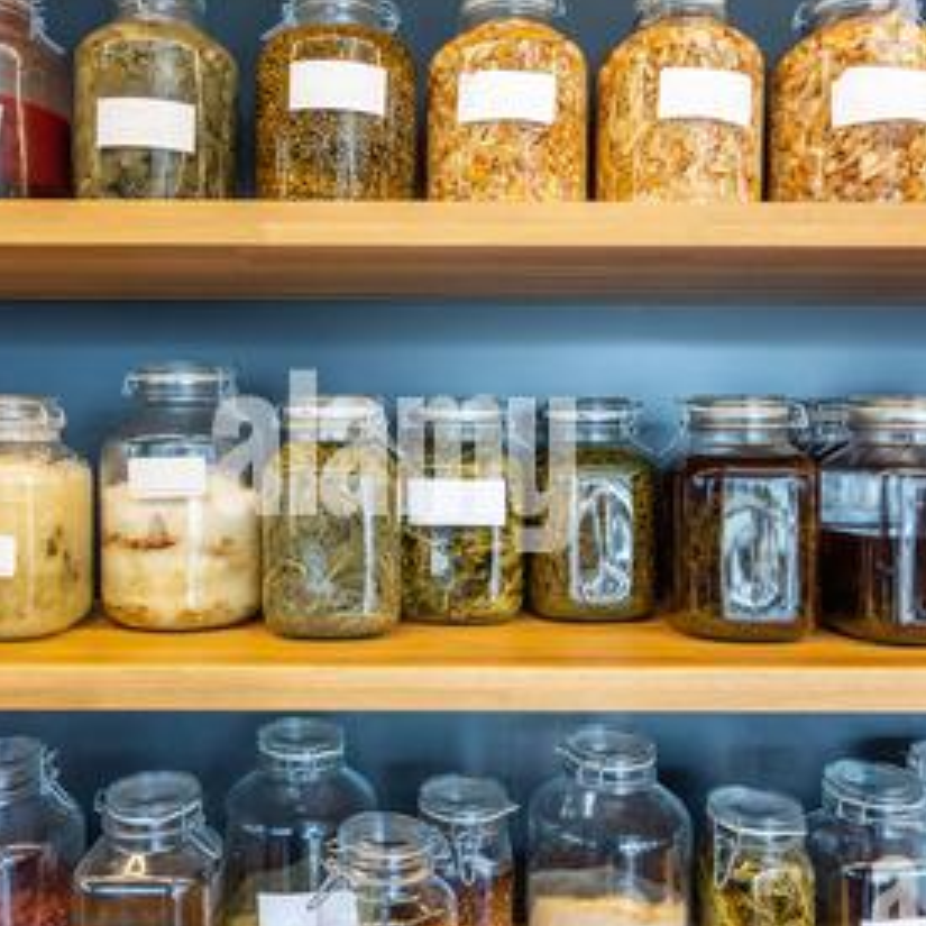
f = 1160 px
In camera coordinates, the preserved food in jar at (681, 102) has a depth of 98.4 cm.
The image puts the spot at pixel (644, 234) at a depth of 92.3 cm.
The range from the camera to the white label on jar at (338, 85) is 99.1 cm.
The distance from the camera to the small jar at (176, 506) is 102.9 cm.
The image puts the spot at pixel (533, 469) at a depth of 110.4 cm.
